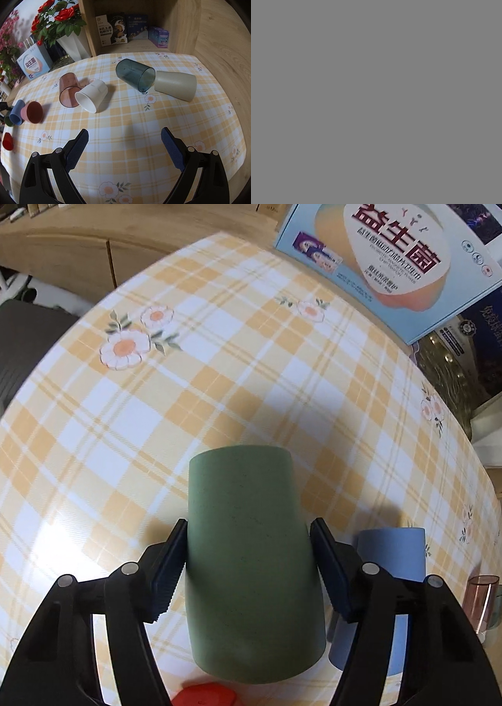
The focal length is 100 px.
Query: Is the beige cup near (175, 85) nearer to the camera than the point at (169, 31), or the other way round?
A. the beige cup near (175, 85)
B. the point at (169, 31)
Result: A
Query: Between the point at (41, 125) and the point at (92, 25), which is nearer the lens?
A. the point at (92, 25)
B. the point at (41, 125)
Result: B
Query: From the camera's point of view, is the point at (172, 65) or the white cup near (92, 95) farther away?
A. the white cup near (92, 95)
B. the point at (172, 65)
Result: B
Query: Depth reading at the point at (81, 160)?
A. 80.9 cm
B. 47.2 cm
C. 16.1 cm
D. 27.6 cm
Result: C
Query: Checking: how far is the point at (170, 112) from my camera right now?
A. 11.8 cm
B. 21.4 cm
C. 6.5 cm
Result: B
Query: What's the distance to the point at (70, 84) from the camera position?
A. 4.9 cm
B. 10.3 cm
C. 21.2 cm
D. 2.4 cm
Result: C
